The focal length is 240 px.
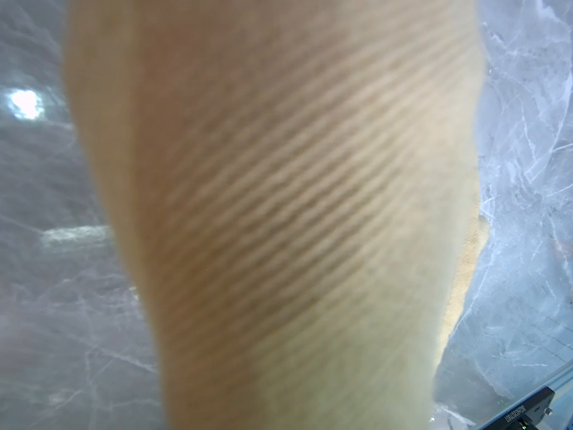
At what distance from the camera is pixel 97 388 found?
116 millimetres

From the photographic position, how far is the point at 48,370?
107 mm

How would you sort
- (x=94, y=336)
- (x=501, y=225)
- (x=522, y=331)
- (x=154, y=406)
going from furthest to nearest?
(x=522, y=331) → (x=501, y=225) → (x=154, y=406) → (x=94, y=336)

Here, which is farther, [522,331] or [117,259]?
[522,331]

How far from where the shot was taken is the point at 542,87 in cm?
15.6

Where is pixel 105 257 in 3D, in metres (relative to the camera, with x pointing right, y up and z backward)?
(-0.072, -0.016, -0.100)

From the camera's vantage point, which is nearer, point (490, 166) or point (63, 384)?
point (63, 384)

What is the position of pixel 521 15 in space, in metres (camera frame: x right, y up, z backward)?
(0.138, 0.110, -0.132)

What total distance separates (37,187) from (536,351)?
513 mm

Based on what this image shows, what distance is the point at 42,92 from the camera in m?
0.08

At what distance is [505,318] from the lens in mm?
245

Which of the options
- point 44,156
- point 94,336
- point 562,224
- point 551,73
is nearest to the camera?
point 44,156

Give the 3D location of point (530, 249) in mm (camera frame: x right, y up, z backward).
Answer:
(235, -31, -218)

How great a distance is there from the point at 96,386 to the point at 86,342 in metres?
0.02

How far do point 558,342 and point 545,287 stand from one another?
159mm

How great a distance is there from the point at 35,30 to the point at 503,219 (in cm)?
28.3

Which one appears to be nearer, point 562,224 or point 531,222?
point 531,222

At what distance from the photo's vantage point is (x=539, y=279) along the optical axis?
0.806 ft

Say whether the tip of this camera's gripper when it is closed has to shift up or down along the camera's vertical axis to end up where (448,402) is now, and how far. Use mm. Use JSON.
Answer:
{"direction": "down", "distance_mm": 145}

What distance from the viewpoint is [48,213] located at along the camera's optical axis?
90mm

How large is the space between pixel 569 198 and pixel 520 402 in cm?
31.7

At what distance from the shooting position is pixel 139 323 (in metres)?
0.11

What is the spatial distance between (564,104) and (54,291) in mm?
326

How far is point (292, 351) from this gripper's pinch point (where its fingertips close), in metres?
0.05

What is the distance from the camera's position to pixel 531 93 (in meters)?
0.15

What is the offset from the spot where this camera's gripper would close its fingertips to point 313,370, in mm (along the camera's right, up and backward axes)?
(1, 15, 40)

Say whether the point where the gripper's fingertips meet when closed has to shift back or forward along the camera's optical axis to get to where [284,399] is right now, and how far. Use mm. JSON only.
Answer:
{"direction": "back", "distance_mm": 40}
